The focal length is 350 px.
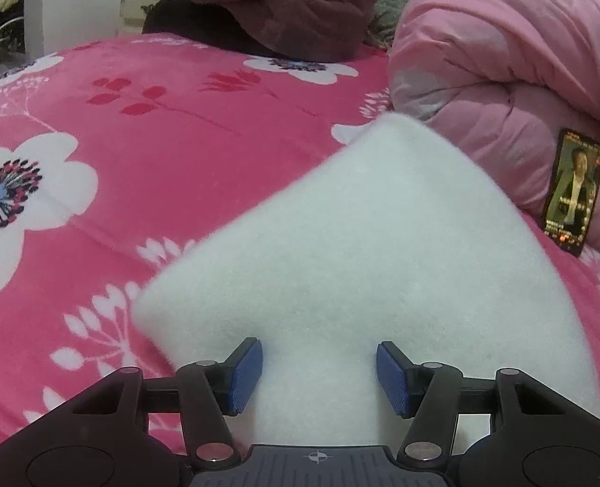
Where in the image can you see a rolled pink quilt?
(553, 75)

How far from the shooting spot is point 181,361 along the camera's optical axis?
0.149 meters

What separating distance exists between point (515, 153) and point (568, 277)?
0.519 ft

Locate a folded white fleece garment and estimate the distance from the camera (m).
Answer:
(365, 259), 0.175 m

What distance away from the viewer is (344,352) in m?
0.146

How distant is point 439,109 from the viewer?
37.8 cm

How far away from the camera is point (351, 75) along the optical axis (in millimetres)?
657

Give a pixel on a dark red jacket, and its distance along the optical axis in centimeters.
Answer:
(289, 0), 60.7 centimeters

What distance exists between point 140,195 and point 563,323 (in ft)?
1.065

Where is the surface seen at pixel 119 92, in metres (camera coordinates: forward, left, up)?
(0.442, 0.267, 0.227)

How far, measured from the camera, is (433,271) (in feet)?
0.580

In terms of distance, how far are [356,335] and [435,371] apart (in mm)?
57

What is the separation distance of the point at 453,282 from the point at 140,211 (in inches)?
9.13

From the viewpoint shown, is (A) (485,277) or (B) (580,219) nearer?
(A) (485,277)

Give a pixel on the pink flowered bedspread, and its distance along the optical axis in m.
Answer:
(139, 145), 0.338 m

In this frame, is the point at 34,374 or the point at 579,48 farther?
the point at 579,48

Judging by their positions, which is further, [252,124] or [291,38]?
[291,38]

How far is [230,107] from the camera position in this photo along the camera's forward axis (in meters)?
0.438

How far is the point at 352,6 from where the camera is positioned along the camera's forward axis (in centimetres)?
64.6

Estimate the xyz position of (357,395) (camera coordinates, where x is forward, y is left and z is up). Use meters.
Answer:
(0.135, -0.023, -0.063)

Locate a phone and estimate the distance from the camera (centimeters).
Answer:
(574,190), 34.8 centimeters

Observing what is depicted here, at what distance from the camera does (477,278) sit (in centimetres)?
17.7
